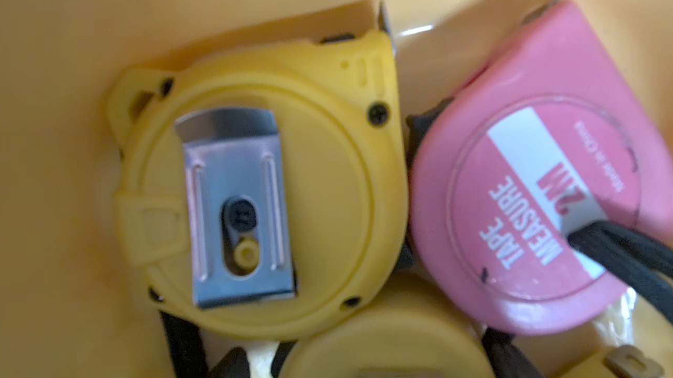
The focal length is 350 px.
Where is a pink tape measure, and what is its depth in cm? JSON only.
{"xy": [543, 154], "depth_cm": 7.5}
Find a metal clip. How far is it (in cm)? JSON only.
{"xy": [241, 252], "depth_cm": 6.9}
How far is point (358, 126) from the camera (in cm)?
6.9
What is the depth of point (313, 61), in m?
0.069
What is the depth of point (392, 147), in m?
0.071
